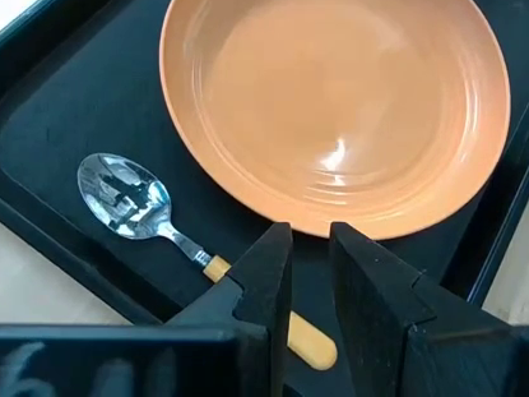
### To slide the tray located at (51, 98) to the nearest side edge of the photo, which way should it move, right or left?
left

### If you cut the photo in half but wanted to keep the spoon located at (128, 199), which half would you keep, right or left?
left

